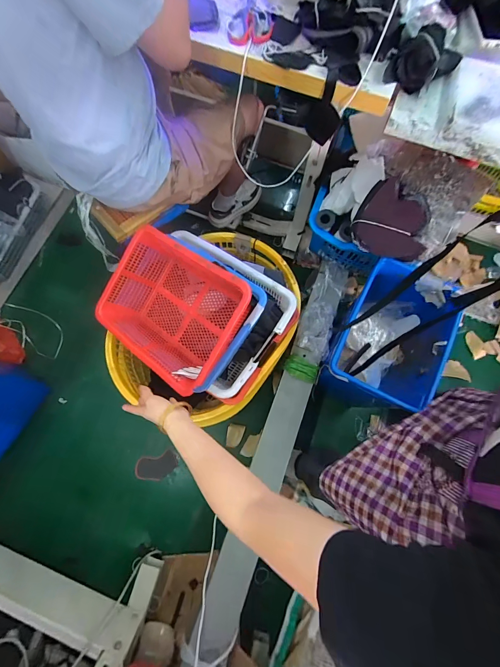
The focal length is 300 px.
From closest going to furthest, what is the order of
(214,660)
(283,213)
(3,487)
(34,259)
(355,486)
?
(355,486)
(214,660)
(3,487)
(34,259)
(283,213)

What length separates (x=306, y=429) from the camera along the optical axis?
115.2 cm

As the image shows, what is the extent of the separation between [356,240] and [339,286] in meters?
0.253

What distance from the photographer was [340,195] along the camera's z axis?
3.010ft

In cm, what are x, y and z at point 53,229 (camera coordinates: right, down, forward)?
(-84.6, -44.6, 127.4)

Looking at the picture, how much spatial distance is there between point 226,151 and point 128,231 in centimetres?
34.3

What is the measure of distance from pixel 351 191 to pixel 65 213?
1.165 metres

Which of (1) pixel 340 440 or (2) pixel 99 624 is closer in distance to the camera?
(2) pixel 99 624

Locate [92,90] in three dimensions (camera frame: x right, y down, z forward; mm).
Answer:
(-273, -422, 515)

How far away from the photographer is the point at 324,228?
2.892 ft

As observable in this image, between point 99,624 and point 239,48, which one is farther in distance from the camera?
point 99,624

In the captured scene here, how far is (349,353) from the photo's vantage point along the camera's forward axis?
1.045 metres

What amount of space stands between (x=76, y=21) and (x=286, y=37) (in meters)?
0.433

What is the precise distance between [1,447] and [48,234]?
85.2cm

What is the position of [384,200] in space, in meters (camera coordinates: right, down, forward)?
(0.353, -0.350, 0.780)

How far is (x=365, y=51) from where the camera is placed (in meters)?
0.602

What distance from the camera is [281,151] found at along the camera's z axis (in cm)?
133.9

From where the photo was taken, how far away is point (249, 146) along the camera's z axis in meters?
0.881

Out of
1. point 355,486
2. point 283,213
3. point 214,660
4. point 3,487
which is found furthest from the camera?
point 283,213

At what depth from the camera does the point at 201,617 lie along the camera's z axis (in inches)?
30.16

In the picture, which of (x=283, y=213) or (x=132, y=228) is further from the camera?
(x=283, y=213)

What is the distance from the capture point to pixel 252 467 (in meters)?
0.832

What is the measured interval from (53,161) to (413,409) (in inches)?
41.54
